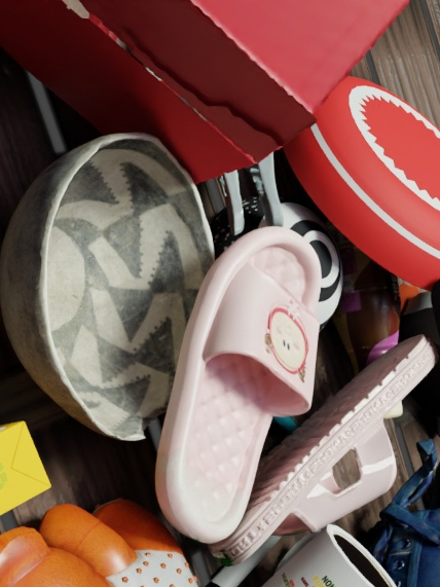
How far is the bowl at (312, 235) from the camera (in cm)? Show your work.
Edges: (217, 214), (340, 300)
Real size across the view ≈ 11.4 cm
Size in pixels = sqrt((340 - 217)^2 + (300 - 214)^2) = 150 px
Focal length ≈ 940 px
Distance = focal length * real size / size in pixels = 940 * 11.4 / 150 = 71.4 cm
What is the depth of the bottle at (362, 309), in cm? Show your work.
Edges: (356, 248), (357, 373)
Real size across the view ≈ 10.3 cm
Size in pixels = sqrt((357 - 356)^2 + (373 - 248)^2) = 125 px
Distance = focal length * real size / size in pixels = 940 * 10.3 / 125 = 77.5 cm
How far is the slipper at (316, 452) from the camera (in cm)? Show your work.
Edges: (212, 552), (435, 357)
Real size across the view ≈ 21.4 cm
Size in pixels = sqrt((435 - 212)^2 + (552 - 357)^2) = 296 px
Distance = focal length * real size / size in pixels = 940 * 21.4 / 296 = 68.0 cm
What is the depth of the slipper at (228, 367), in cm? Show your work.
Edges: (277, 225), (206, 544)
Real size across the view ≈ 21.0 cm
Size in pixels = sqrt((277 - 206)^2 + (544 - 225)^2) = 327 px
Distance = focal length * real size / size in pixels = 940 * 21.0 / 327 = 60.4 cm
